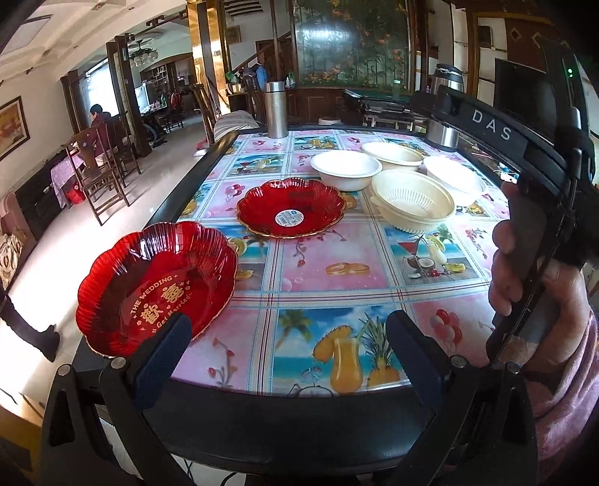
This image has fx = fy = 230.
(1) Give the depth of the steel flask located at (x=276, y=110) relative to the camera.
Solution: Estimated at 24.4in.
(2) Quick one: the red wedding plate located at (x=157, y=283) or pixel (x=368, y=94), which is farther out from the camera?
Solution: That's pixel (x=368, y=94).
(3) Estimate how far the table located at (x=337, y=269) lies from the red wedding plate located at (x=157, y=283) in the physical scene.
Solution: Somewhere around 9.0in.
(4) In this picture, how far from the camera is the table located at (x=337, y=269)?
Solution: The camera is 10.7in from the table located at (x=337, y=269).
(5) how far the steel flask located at (x=276, y=110) from pixel (x=303, y=84)
Solution: roughly 112.1in
